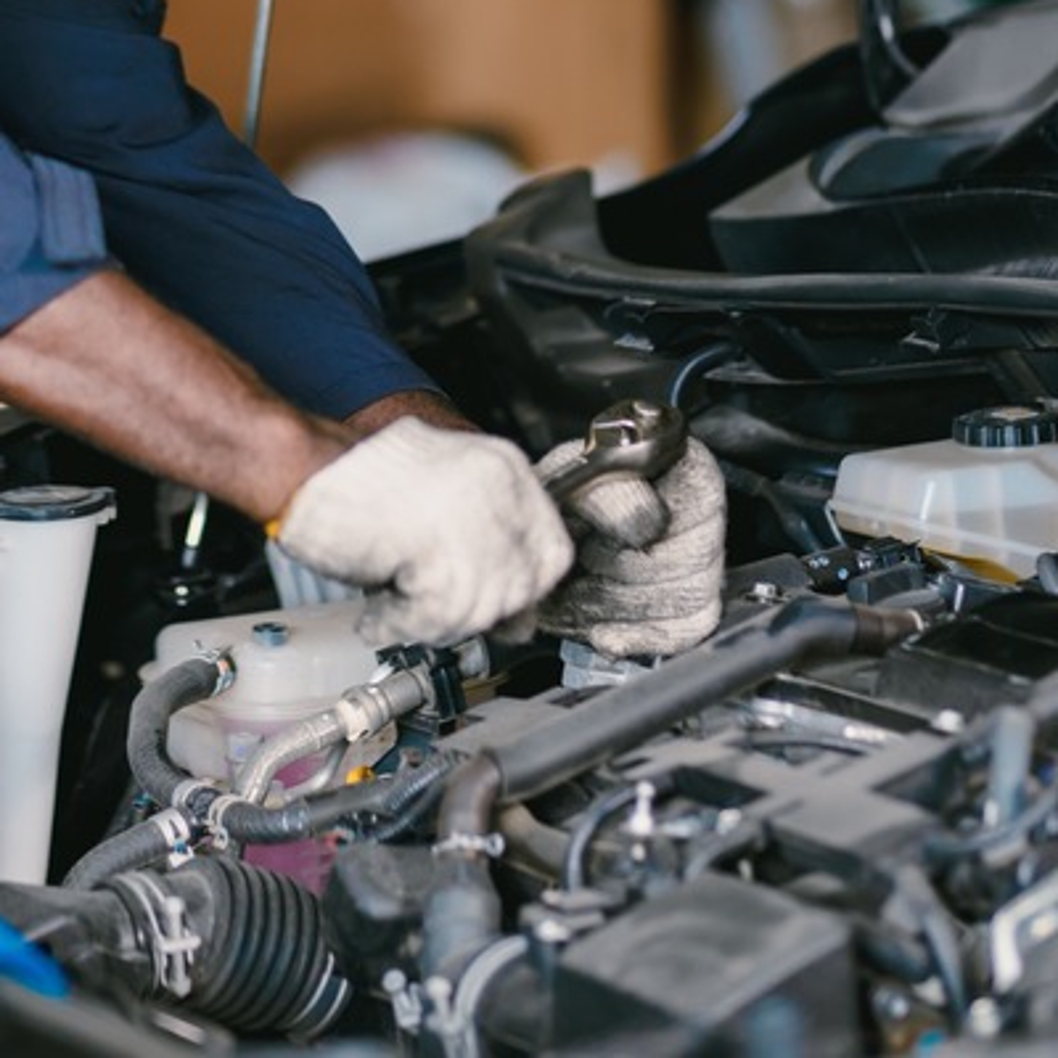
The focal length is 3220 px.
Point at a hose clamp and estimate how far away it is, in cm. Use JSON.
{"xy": [162, 932], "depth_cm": 118.8}
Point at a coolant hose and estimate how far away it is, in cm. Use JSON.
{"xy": [617, 733], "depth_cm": 117.2}
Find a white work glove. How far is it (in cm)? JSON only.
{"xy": [429, 532], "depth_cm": 121.2}
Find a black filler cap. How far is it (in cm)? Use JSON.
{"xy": [46, 503], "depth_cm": 142.7}
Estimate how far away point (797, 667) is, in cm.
123.3
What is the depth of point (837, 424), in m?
1.505
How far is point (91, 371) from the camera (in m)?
1.240
